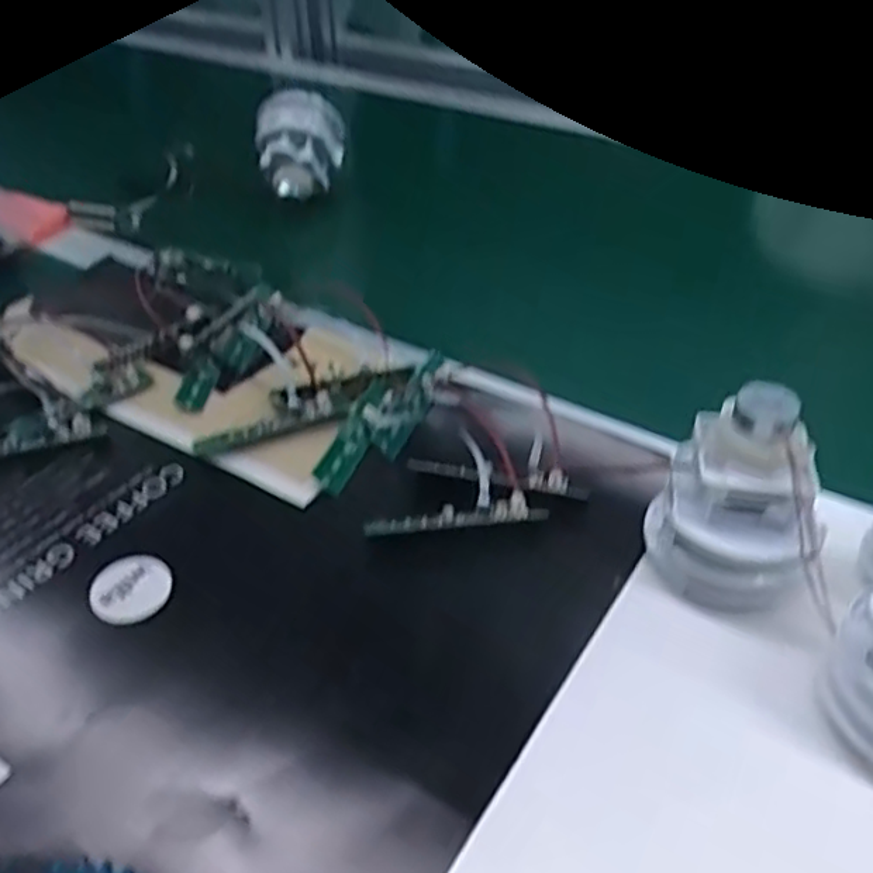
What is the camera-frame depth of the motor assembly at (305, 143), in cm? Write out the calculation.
Edge pixels: (300, 87), (300, 200)
True span across the view ≈ 9.2 cm
Span in the image = 200 − 87 = 113 px
Focal length ≈ 850 px
Depth = focal length × true span / span in the image = 850 × 9.2 / 113 = 69.2 cm
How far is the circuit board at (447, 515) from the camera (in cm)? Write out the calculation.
Edge pixels: (362, 528), (546, 509)
True span across the view ≈ 8.5 cm
Span in the image = √((546 − 362)² + (528 − 509)²) = 185 px
Depth = focal length × true span / span in the image = 850 × 8.5 / 185 = 39.1 cm
